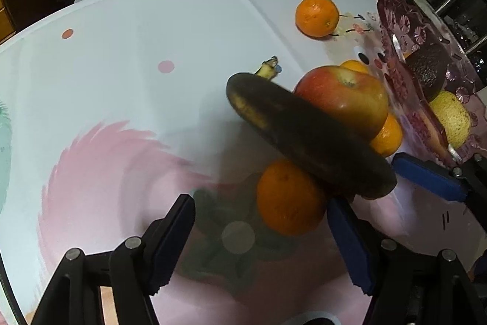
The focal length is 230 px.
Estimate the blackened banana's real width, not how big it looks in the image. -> I'd put it at 3.0 cm.
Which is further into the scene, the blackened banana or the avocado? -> It's the avocado.
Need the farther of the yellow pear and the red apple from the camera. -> The yellow pear is more distant.
